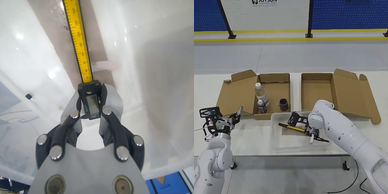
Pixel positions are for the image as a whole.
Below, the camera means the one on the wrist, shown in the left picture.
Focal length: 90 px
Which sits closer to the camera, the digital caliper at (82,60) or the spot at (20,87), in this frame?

Closer: the digital caliper at (82,60)

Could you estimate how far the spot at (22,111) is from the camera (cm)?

It's roughly 14.9 cm from the lens.

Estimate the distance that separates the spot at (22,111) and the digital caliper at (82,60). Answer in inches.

Roughly 5.9 in in a straight line.

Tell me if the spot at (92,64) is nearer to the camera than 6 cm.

No

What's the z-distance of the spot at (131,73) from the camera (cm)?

It's roughly 12.6 cm from the lens.

